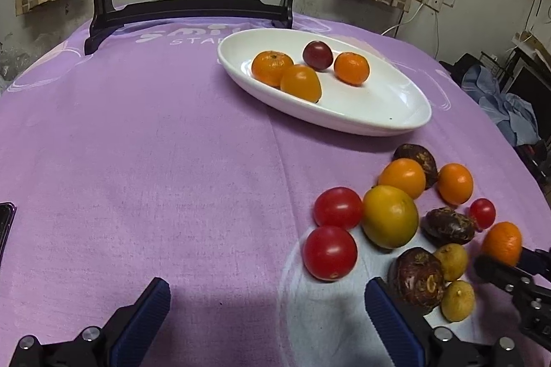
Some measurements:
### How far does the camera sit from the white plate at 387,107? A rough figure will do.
26 cm

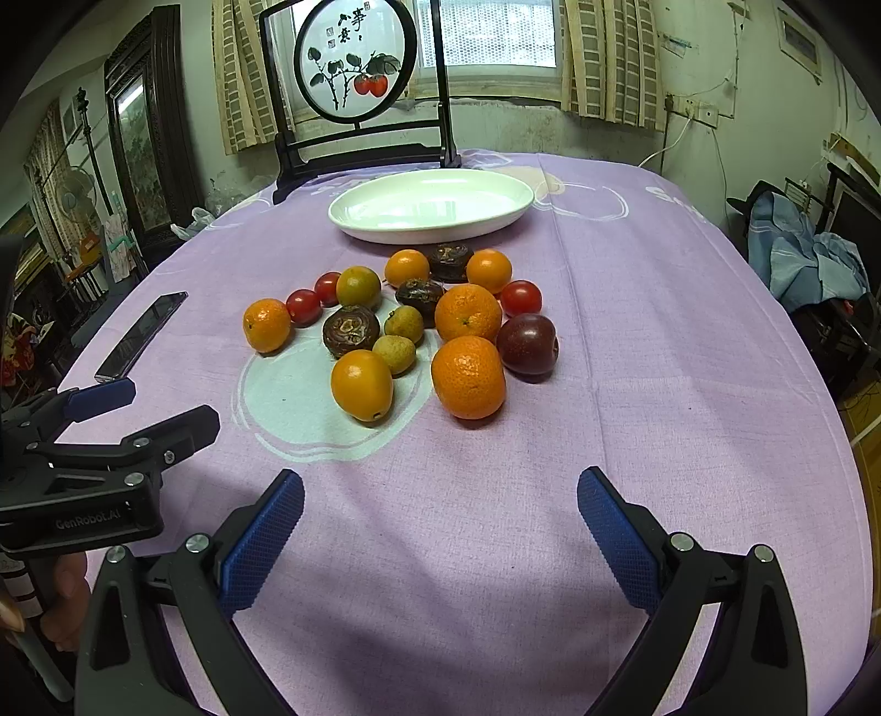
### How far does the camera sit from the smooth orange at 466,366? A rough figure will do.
17 cm

